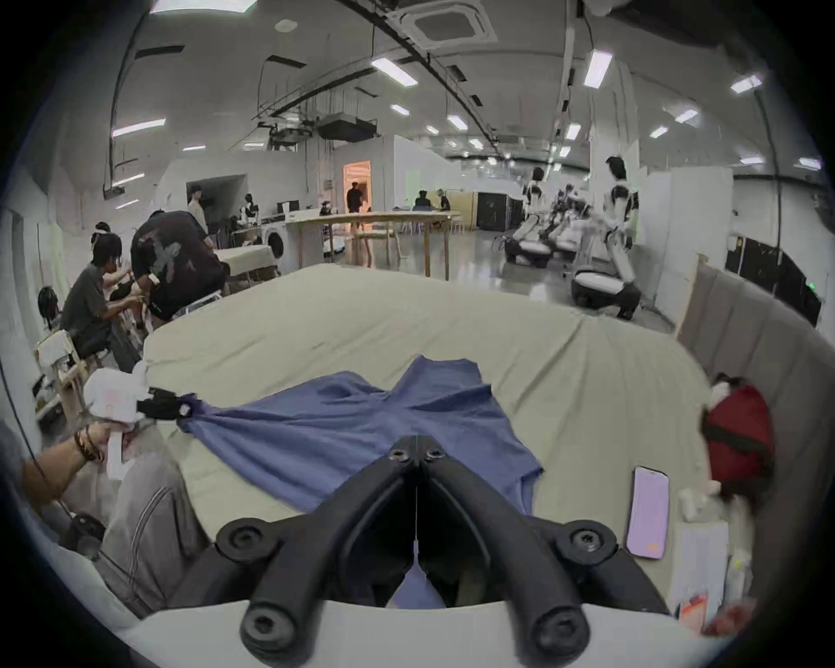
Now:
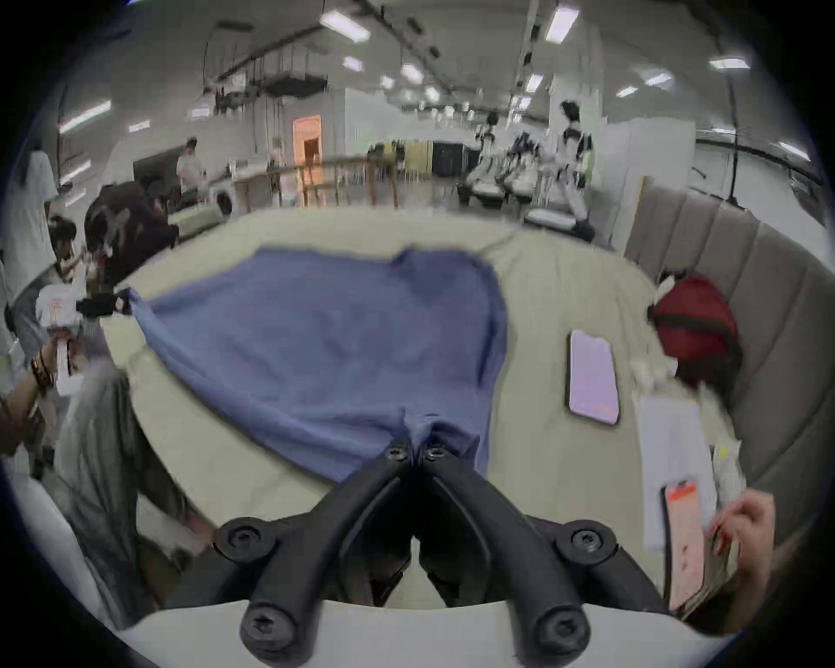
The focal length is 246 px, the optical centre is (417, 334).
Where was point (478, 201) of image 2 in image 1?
[526, 260]
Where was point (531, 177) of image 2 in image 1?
[575, 233]
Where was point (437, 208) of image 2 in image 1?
[485, 266]
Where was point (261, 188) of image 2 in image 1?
[313, 230]
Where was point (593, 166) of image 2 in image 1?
[637, 221]
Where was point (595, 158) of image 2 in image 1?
[639, 214]
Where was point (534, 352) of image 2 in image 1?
[606, 497]
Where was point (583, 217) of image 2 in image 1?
[630, 280]
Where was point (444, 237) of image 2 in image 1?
[516, 337]
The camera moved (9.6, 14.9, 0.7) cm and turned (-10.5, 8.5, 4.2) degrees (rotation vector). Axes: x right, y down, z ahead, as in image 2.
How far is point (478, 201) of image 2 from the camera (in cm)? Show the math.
Same point in image 1: (526, 260)
Lens distortion: too large to triangulate
Estimated depth ≈ 325.3 cm
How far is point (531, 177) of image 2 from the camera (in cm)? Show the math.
Same point in image 1: (575, 233)
Lens distortion: too large to triangulate
Estimated depth ≈ 367.6 cm
